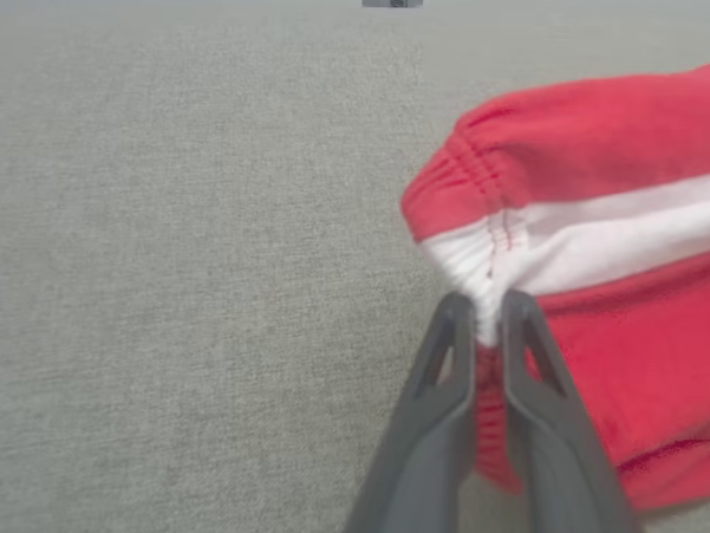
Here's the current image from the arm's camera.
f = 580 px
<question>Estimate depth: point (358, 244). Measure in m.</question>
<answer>0.202m</answer>
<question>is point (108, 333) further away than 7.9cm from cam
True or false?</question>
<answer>True</answer>
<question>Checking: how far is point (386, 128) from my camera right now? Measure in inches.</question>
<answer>9.9in</answer>
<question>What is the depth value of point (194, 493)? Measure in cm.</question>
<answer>14.8cm</answer>
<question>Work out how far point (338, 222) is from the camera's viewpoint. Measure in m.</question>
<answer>0.210m</answer>
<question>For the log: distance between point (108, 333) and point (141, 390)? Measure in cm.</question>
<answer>2.3cm</answer>
